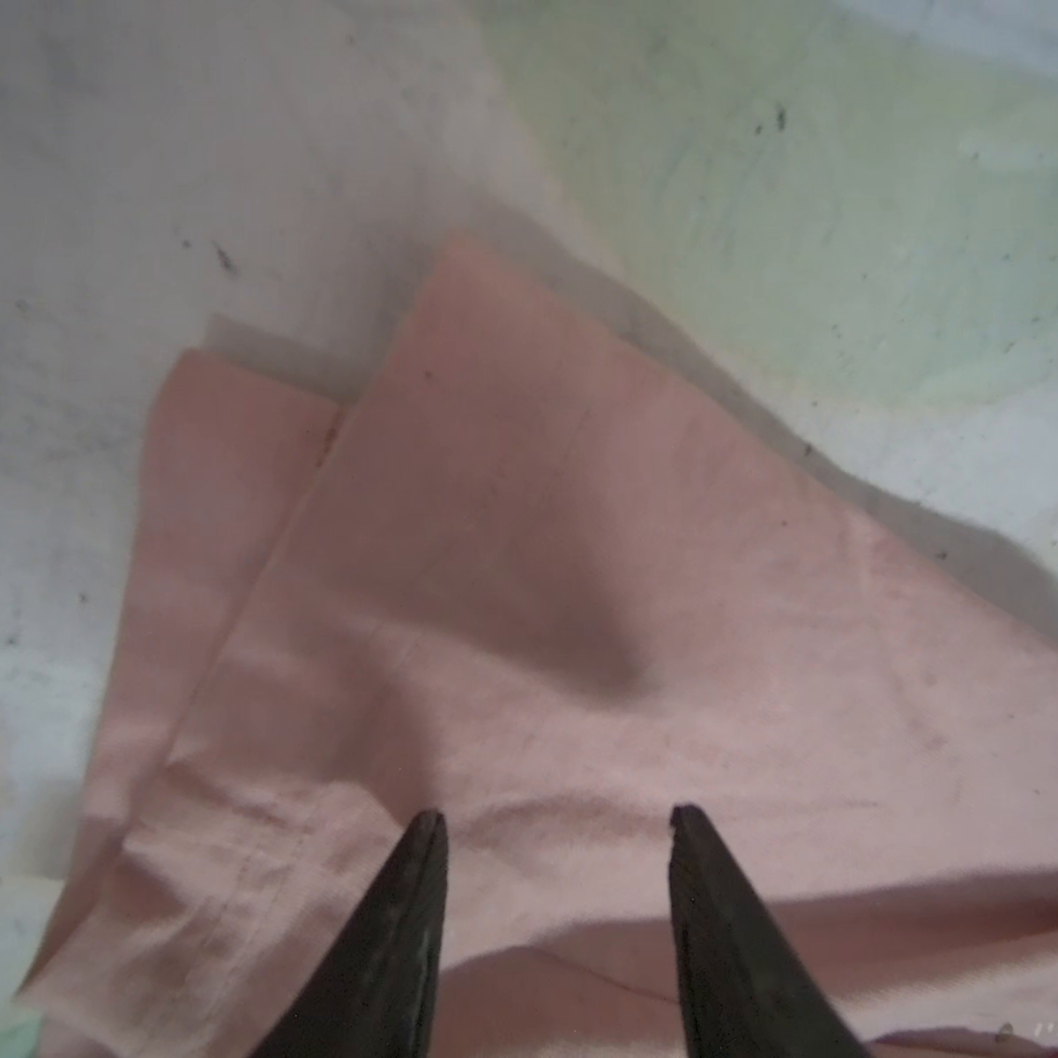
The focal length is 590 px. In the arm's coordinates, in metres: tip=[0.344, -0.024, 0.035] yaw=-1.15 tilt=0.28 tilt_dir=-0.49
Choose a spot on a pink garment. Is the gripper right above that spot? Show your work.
Pink garment: pixel (309, 703)
Spot straight below the gripper: (534, 770)
Gap right in the picture ~ -0.038 m
Gap up in the picture ~ 0.018 m
Picture right, in the arm's axes = (cos(yaw), sin(yaw)) = (cos(-1.15), sin(-1.15)) = (0.408, -0.913)
Picture up, in the arm's axes = (-sin(yaw), cos(yaw)) = (0.913, 0.408)
Move = gap right * picture right + gap up * picture up = -0.038 * (0.408, -0.913) + 0.018 * (0.913, 0.408) = (0.001, 0.042) m
Target = tip + move = (0.344, -0.024) + (0.001, 0.042) = (0.345, 0.018) m
Length of the move = sqrt(0.001**2 + 0.042**2) = 0.042 m
Lined up (within 0.02 m)? 0.042 >= 0.02, so no
